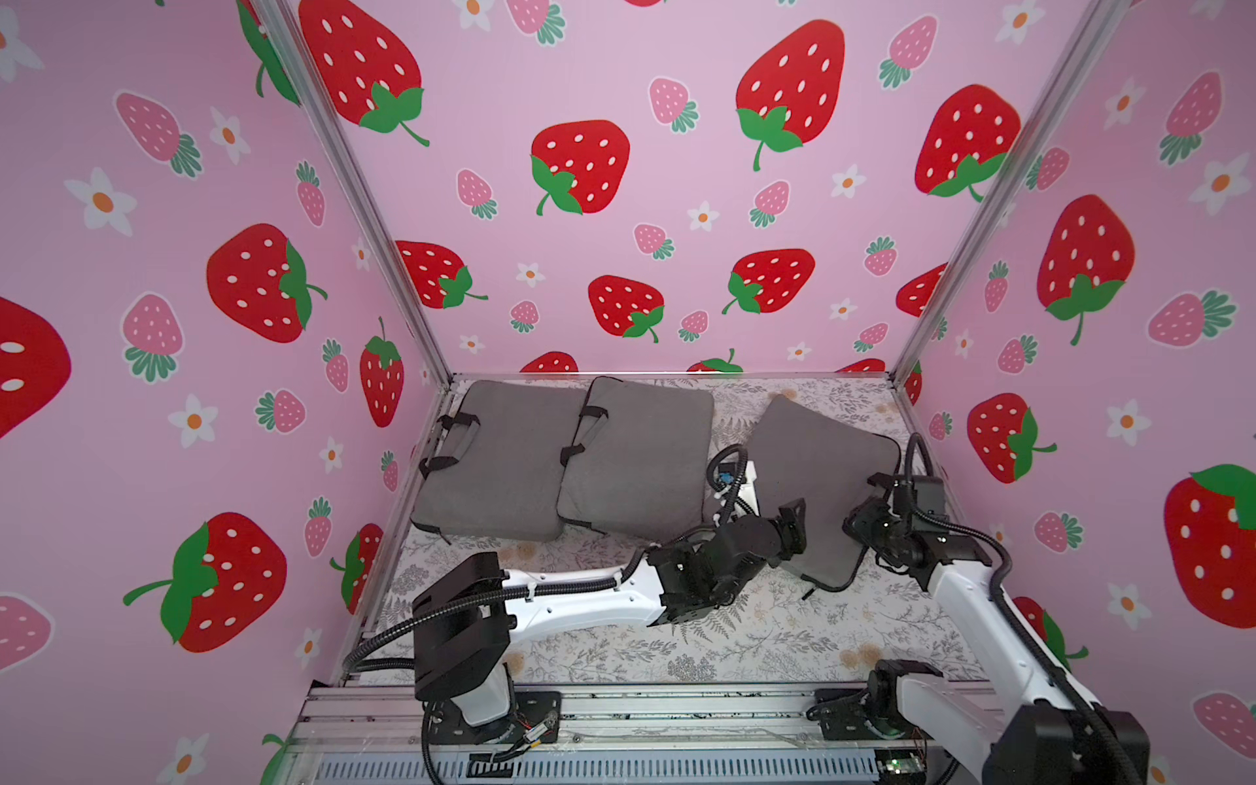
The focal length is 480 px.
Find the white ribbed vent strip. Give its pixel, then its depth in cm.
(857, 767), 71.7 cm
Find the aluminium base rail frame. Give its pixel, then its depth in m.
(328, 719), 0.765 m
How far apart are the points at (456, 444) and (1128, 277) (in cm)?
117.9
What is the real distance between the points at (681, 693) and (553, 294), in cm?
84.3
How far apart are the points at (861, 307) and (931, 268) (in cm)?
15.7
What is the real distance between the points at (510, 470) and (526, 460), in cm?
3.9
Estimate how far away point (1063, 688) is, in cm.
42.1
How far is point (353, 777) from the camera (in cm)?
71.0
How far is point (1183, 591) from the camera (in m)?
0.602
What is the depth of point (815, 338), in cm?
119.0
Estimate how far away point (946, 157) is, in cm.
87.2
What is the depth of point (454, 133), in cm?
83.3
